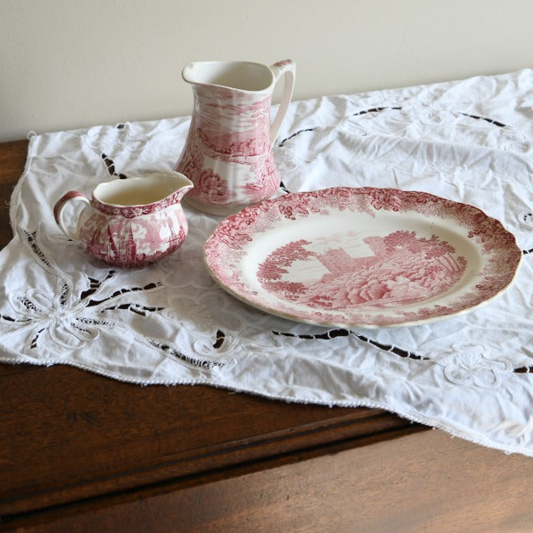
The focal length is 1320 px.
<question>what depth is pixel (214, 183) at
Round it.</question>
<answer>Close to 49 in.</answer>
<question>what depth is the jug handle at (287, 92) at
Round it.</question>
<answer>Close to 52 in.</answer>
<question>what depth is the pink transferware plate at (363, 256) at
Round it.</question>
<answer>Close to 47 in.</answer>
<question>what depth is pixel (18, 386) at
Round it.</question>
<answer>Close to 41 in.</answer>
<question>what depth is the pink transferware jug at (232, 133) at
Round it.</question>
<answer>Close to 49 in.</answer>
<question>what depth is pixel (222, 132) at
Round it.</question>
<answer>Close to 49 in.</answer>
